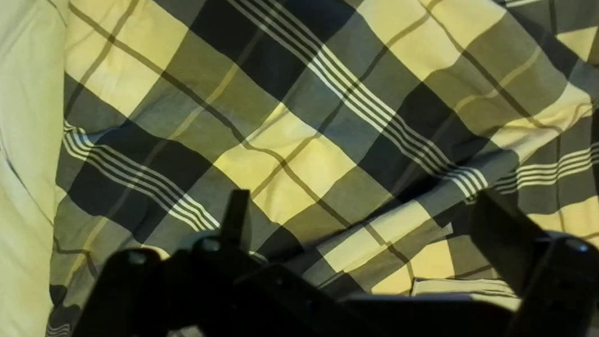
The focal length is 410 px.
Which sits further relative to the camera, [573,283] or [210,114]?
[210,114]

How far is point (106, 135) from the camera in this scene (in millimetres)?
566

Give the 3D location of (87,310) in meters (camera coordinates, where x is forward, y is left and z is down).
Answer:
(0.089, 0.046, 0.031)

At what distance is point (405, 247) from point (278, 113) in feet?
0.962

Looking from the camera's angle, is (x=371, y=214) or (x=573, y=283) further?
(x=371, y=214)

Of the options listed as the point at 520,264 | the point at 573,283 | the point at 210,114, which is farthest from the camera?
the point at 210,114

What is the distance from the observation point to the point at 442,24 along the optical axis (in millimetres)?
578

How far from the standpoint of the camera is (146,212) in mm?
611

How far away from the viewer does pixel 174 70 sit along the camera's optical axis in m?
0.571

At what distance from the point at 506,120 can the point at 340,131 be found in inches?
10.63

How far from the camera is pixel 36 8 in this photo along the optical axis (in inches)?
21.99

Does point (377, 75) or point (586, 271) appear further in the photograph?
point (377, 75)

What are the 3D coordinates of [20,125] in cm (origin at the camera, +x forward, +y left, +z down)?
(59.5, 41.5, -6.4)

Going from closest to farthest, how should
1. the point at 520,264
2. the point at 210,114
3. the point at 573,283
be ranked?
the point at 573,283 → the point at 520,264 → the point at 210,114

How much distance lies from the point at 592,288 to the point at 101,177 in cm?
60.2

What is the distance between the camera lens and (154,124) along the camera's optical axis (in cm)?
56.3

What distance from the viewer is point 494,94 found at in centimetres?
62.3

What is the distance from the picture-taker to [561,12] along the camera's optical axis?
0.684 meters

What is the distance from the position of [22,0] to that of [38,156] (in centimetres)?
22.3

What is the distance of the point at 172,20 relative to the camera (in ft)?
1.763

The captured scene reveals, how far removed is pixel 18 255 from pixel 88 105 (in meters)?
0.286

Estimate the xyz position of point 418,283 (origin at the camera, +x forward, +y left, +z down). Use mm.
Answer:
(798, -226, 218)

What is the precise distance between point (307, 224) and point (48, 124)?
418mm
